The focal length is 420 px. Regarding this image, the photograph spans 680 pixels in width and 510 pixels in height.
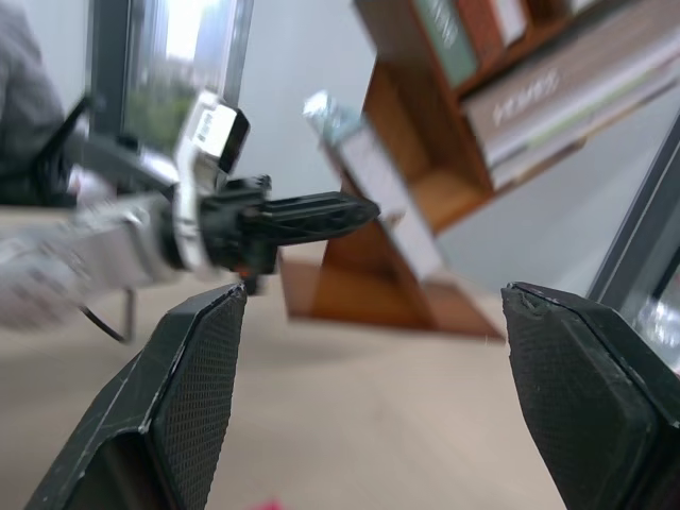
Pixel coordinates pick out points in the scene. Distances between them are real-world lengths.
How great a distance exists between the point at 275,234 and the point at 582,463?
0.225m

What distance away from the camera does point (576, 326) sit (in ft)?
0.236

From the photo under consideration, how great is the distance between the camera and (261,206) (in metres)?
0.272

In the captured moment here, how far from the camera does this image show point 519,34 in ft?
1.323

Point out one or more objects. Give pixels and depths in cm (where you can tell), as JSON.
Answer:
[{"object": "bookshelf", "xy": [425, 202]}, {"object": "book", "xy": [372, 181], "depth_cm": 38.1}]

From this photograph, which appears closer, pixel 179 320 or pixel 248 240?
pixel 179 320

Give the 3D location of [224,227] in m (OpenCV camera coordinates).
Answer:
(-0.070, -0.018, 0.268)

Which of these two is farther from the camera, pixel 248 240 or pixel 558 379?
pixel 248 240

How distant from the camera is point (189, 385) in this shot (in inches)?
2.69

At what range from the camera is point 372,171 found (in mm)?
377

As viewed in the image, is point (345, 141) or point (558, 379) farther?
point (345, 141)

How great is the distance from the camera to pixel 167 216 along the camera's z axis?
0.878 feet

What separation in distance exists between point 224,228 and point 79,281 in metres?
0.092

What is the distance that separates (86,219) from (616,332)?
10.94 inches

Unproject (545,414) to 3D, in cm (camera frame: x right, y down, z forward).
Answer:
(4.1, 3.1, 8.0)

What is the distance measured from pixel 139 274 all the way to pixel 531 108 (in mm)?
407

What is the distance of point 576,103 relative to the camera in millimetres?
443

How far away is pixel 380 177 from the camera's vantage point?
15.05 inches
